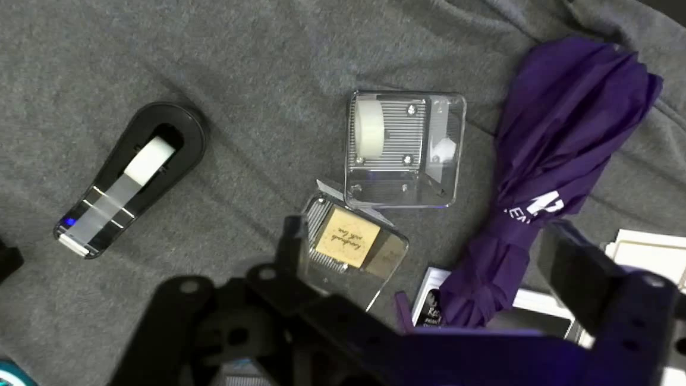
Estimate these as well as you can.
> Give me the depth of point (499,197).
About 43.1 centimetres from the camera.
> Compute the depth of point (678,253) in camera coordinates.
It's 51.6 centimetres away.
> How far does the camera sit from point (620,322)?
Close to 9.1 centimetres.
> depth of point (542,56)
Looks like 38.6 centimetres.
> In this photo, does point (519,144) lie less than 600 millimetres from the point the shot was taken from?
yes
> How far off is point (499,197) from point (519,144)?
It comes to 6.8 centimetres.
